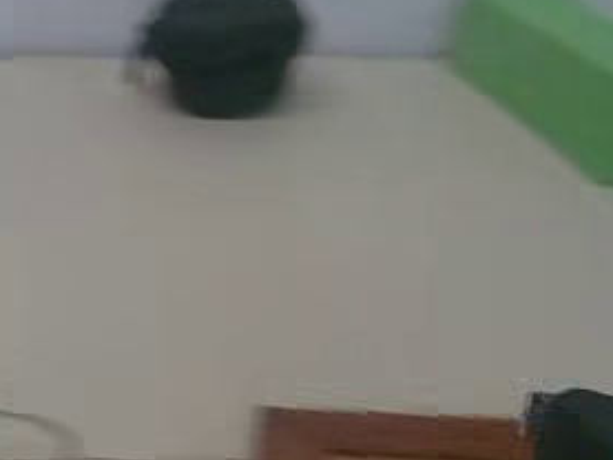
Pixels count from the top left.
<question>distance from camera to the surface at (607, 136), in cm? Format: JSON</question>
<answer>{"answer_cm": 45.6}</answer>
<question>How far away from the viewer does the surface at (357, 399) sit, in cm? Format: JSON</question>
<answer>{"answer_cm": 28.1}</answer>
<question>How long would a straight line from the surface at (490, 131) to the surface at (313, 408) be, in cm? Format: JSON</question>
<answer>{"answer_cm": 27.7}</answer>
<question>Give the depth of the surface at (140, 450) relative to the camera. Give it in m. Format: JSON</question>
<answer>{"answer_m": 0.250}</answer>
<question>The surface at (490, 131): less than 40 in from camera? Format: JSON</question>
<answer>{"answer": true}</answer>
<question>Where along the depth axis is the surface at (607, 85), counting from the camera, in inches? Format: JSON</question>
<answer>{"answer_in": 17.8}</answer>
